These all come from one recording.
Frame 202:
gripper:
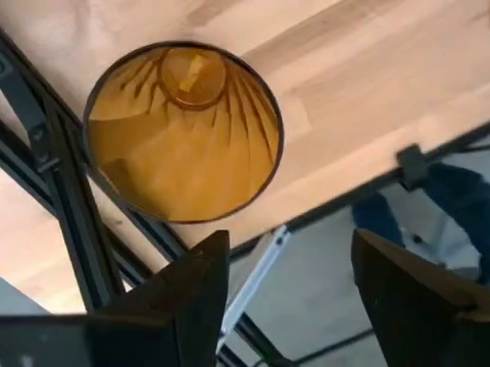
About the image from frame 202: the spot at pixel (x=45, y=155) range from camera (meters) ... 0.231
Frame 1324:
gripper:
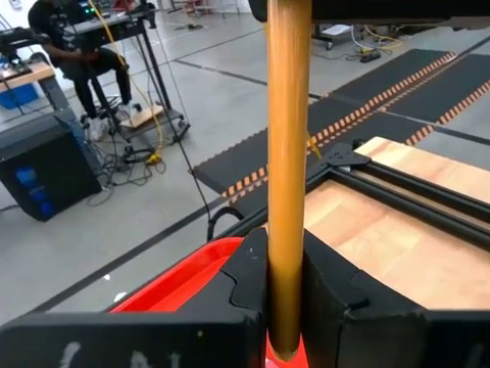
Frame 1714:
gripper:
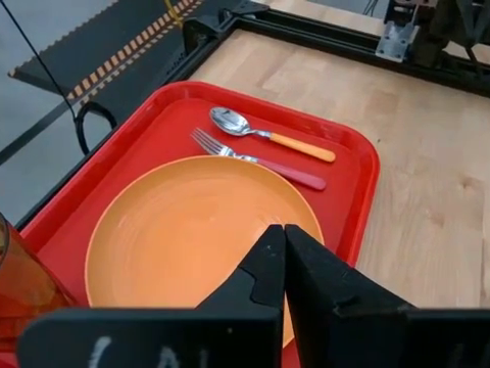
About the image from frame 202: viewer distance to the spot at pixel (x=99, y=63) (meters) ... 0.267
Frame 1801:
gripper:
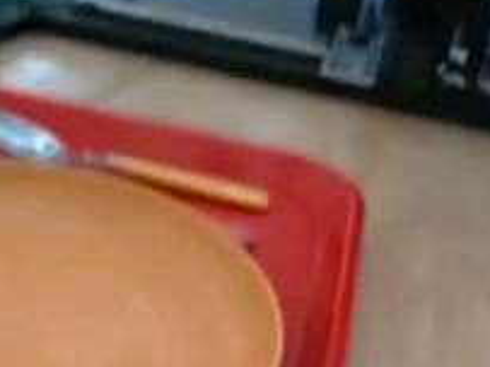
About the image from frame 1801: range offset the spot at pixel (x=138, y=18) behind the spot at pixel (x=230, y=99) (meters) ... 0.128
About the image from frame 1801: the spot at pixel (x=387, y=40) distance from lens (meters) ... 0.734
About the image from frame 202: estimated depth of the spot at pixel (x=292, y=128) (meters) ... 0.319
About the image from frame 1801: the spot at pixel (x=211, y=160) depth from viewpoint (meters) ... 0.540
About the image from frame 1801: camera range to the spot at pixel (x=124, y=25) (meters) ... 0.807
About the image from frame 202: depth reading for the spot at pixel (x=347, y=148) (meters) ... 0.338
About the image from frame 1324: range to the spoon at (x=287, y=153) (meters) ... 0.081
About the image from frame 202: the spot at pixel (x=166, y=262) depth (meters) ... 0.367
